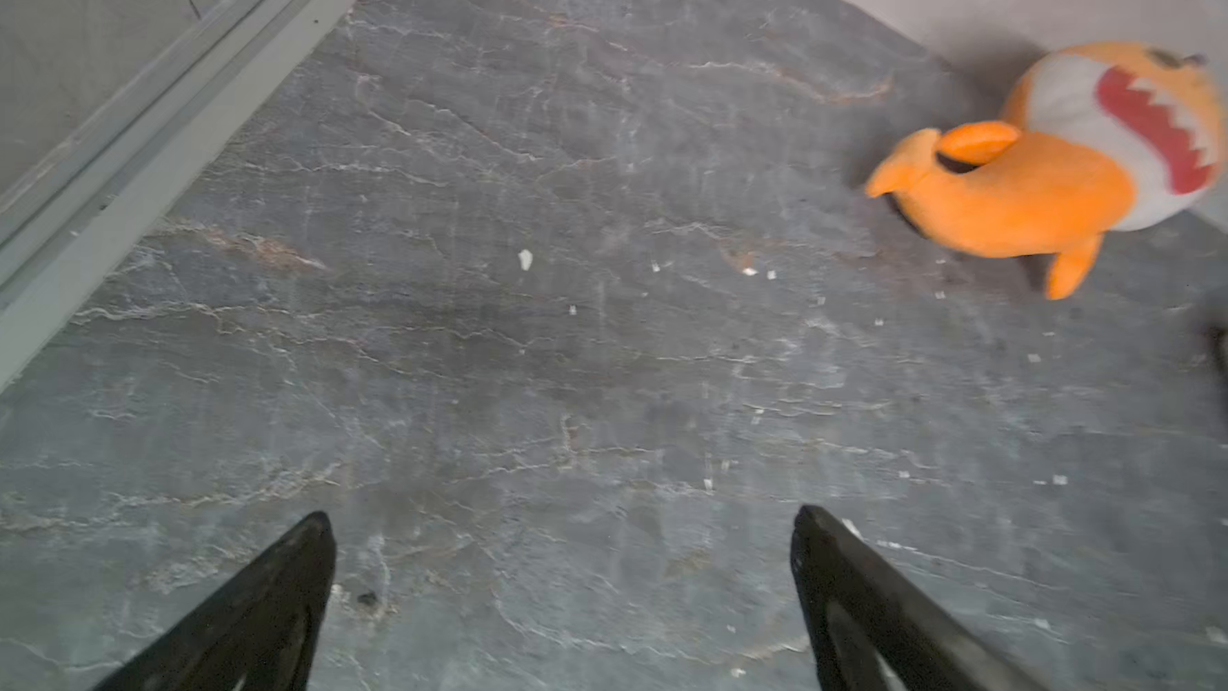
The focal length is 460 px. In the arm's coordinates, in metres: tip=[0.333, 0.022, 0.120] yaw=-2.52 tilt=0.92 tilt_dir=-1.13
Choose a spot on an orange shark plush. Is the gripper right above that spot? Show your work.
Orange shark plush: pixel (1101, 153)
Spot straight below the gripper: (504, 530)
Offset right in the image ≈ 0.327 m
Offset up in the image ≈ 0.180 m
Image right, in the arm's axes = (cos(yaw), sin(yaw)) = (cos(-2.52), sin(-2.52)) = (-0.813, -0.582)
Image up, in the arm's axes = (-sin(yaw), cos(yaw)) = (0.582, -0.813)
Move = offset right · image right + offset up · image up = 0.327 · (-0.813, -0.582) + 0.180 · (0.582, -0.813) = (-0.161, -0.337) m
New position = tip + move = (0.333, 0.022) + (-0.161, -0.337) = (0.172, -0.315) m
Length of the move = √((-0.161)² + (-0.337)²) = 0.373 m
Lined up (within 0.02 m)? 0.373 ≥ 0.02, so no
